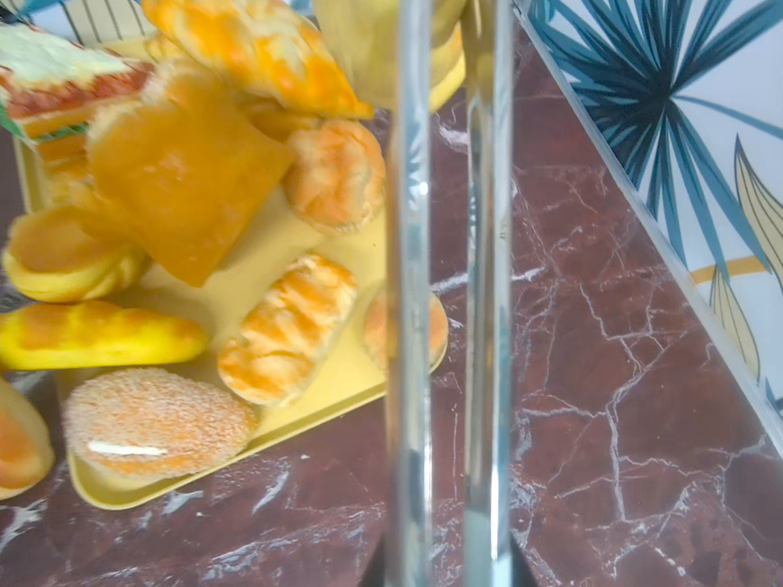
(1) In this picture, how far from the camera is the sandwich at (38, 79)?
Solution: 27.6 cm
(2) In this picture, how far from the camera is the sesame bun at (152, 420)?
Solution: 23.4 cm
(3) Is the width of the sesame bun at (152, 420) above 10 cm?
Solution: no
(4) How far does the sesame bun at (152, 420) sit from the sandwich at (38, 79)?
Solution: 24.7 cm
